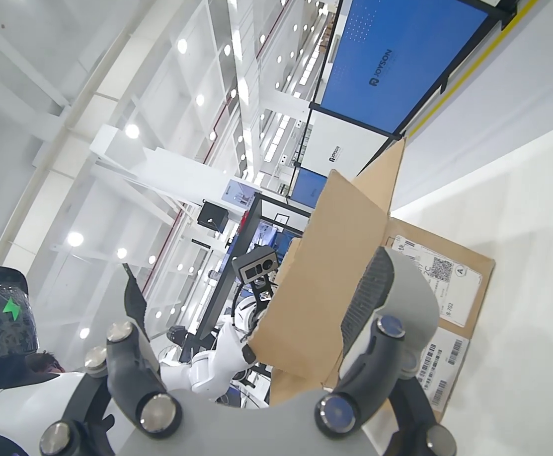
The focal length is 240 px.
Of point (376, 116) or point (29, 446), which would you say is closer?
point (29, 446)

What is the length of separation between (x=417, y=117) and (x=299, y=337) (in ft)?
10.669

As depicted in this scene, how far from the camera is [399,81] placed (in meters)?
2.427

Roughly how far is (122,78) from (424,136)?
4.158m

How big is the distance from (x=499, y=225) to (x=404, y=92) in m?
2.777

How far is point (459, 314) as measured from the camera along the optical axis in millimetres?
321

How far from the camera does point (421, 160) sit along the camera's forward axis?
7.411 feet

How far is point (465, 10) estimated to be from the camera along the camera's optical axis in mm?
1678

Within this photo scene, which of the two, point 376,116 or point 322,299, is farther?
point 376,116

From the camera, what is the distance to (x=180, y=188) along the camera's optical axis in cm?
397.6

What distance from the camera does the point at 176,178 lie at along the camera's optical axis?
13.084 feet

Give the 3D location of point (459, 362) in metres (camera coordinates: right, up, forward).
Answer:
(0.233, -0.173, 0.302)

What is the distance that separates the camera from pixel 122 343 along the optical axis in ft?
0.232

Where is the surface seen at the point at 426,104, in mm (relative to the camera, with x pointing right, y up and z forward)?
(1599, 1305, 2619)

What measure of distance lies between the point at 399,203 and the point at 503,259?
2.244 m

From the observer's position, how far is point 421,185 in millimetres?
2062

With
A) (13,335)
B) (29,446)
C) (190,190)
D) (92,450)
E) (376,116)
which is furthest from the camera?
(190,190)

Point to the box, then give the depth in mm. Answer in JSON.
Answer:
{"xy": [446, 285], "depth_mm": 333}
